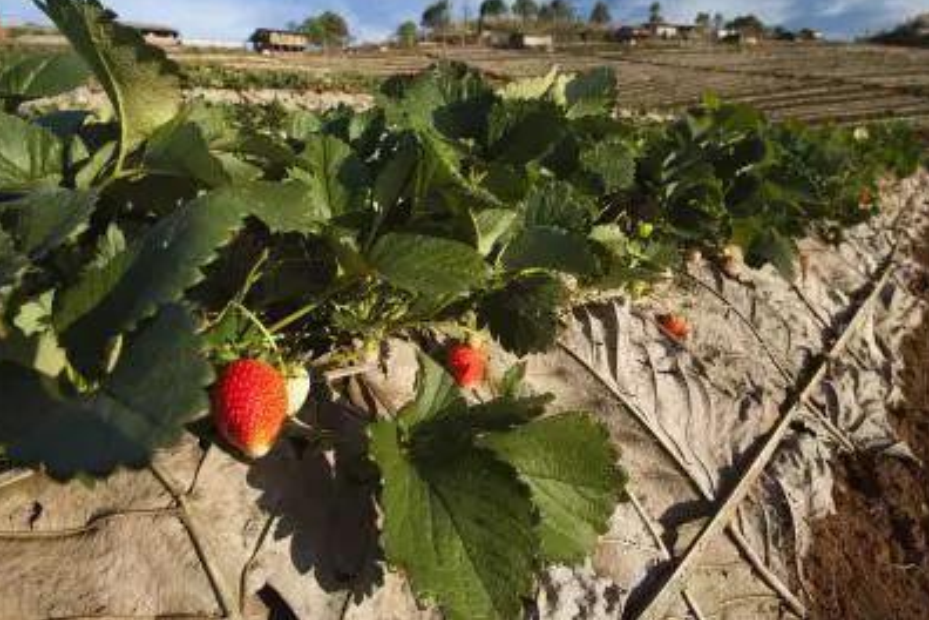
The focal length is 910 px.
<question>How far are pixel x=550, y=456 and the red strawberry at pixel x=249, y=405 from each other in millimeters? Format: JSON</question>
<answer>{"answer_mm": 144}</answer>
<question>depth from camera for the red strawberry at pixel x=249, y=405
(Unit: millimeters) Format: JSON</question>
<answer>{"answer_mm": 359}</answer>
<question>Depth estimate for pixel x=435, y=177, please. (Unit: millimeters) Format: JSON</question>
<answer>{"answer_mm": 458}</answer>
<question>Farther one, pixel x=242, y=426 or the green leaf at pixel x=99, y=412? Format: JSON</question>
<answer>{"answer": "pixel x=242, y=426"}</answer>
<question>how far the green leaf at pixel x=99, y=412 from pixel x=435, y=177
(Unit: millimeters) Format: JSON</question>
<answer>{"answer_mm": 229}</answer>
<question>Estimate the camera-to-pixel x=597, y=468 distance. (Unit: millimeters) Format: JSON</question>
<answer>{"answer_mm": 419}</answer>
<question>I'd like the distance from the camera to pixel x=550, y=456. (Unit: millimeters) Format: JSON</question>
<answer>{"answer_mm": 420}</answer>
